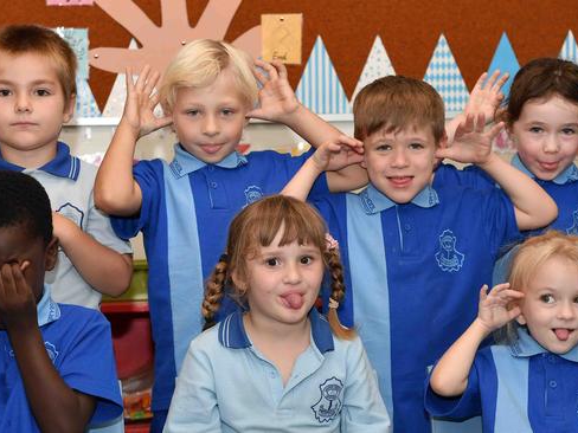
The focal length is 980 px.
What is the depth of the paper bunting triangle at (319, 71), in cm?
394.3
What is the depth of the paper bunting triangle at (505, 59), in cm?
400.0
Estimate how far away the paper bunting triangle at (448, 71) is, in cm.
399.0
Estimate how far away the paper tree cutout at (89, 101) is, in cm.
388.7
